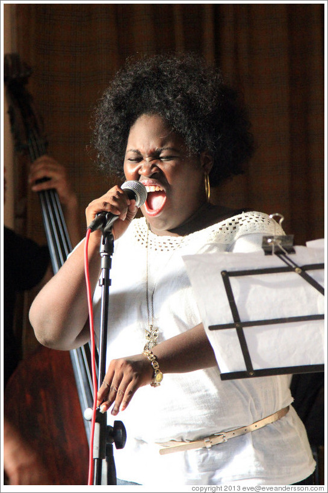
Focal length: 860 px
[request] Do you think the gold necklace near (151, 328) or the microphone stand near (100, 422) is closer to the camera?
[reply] The microphone stand.
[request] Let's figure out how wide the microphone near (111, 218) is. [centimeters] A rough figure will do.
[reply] 5cm.
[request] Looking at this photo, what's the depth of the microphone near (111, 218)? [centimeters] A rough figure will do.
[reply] 161cm.
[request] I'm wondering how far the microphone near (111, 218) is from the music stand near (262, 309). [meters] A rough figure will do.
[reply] 0.34m.
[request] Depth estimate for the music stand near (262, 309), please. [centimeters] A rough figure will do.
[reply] 149cm.
